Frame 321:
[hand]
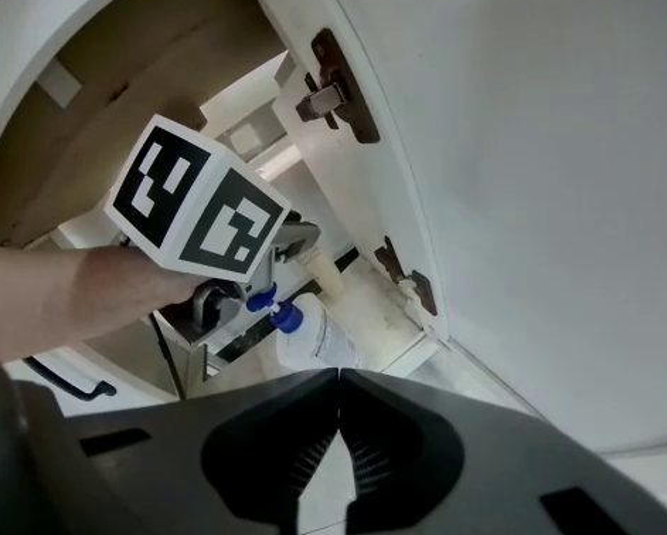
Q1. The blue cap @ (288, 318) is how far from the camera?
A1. 22.3 cm

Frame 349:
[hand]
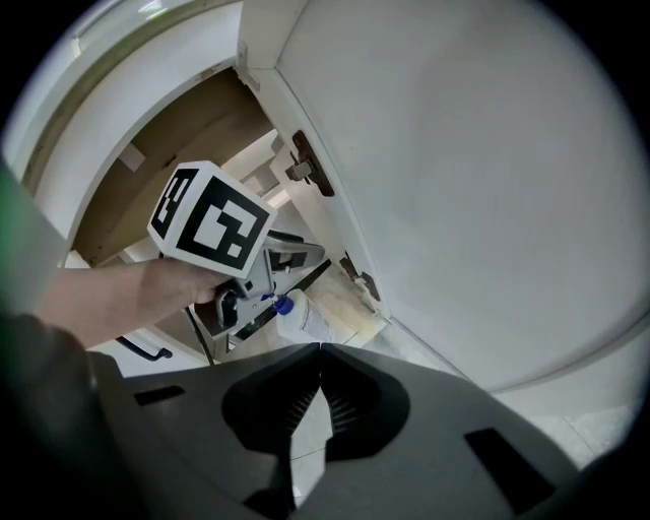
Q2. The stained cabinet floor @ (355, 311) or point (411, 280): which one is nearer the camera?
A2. Point (411, 280)

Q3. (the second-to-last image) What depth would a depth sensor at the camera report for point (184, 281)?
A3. 13.8 cm

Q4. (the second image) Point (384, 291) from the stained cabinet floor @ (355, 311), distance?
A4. 17.5 cm

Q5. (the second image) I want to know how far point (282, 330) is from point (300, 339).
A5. 3.8 cm

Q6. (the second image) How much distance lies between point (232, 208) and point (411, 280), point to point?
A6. 15.6 cm

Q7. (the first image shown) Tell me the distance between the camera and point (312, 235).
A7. 23.8 cm

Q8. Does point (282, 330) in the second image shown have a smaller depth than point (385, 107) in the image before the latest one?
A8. Nope

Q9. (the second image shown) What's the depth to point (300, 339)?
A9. 25.6 cm

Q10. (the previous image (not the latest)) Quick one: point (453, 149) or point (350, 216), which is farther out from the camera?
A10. Point (350, 216)

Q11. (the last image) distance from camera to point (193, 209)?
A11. 7.4 cm

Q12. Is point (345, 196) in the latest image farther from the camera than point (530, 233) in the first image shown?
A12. Yep

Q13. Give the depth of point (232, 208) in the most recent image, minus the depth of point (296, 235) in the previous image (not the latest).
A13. -11.4 cm

